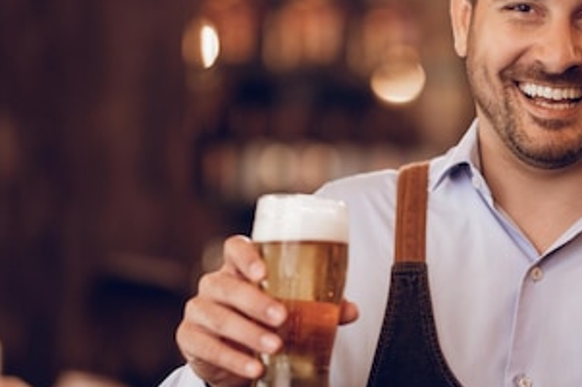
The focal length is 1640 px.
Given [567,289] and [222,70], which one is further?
[222,70]

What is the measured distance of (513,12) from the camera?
6.63 feet

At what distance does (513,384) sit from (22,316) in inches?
133

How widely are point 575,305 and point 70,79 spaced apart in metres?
3.41

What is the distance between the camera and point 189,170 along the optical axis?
5.36 m

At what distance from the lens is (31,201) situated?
5238mm

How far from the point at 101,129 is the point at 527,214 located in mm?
3285

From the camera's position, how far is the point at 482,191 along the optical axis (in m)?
2.13

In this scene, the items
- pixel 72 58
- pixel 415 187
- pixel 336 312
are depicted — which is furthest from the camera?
pixel 72 58

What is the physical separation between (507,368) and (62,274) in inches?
132

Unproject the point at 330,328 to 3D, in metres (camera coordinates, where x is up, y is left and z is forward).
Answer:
(-0.15, -0.04, 1.79)

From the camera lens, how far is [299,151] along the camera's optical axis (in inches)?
232

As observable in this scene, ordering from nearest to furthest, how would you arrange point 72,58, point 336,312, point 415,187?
point 336,312 → point 415,187 → point 72,58

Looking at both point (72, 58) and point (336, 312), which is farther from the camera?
point (72, 58)

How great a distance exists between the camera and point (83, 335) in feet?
17.3

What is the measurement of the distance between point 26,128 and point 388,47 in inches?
59.3

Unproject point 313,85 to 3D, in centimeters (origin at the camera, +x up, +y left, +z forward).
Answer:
(40, -8, 605)

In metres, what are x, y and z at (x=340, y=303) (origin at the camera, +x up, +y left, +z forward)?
(-0.12, -0.05, 1.81)

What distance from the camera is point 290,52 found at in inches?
237

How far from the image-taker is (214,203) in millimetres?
5738

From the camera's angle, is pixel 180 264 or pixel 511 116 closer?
pixel 511 116

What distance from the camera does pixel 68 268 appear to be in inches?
207

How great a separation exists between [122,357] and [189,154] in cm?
69
